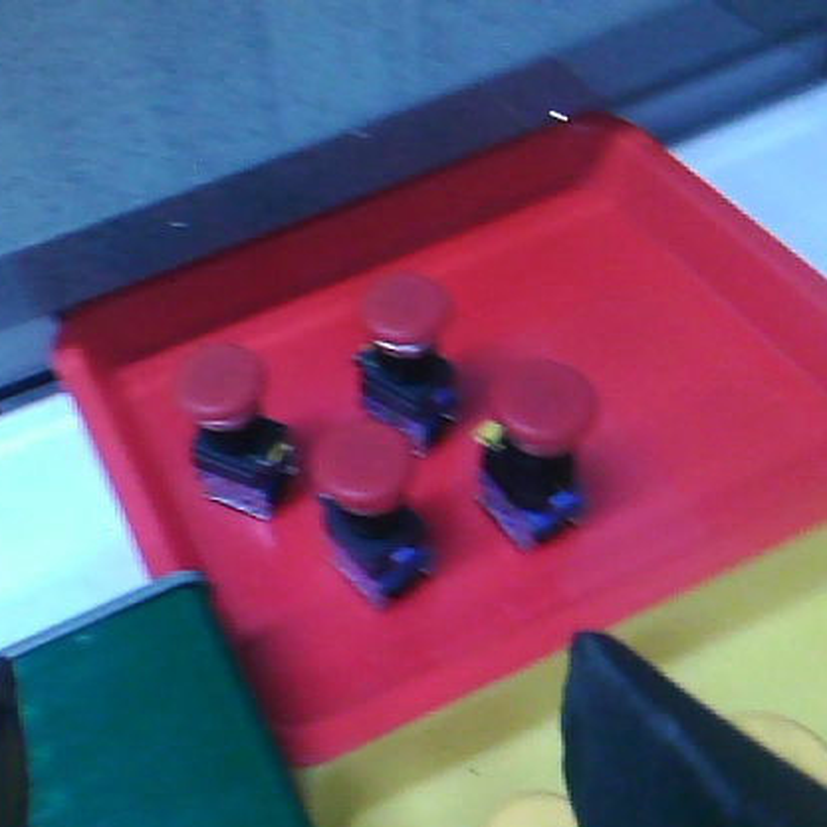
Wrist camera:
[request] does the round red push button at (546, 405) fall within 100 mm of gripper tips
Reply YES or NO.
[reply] NO.
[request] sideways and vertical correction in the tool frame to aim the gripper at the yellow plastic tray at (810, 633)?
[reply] Right: 195 mm, down: 123 mm.
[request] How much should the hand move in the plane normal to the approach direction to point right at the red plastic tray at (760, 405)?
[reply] Right: 206 mm, down: 62 mm.
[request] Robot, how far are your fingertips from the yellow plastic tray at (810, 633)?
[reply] Approximately 324 mm.
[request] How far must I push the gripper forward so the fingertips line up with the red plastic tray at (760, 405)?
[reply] Approximately 319 mm.
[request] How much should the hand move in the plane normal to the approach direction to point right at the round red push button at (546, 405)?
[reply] Right: 91 mm, down: 37 mm.
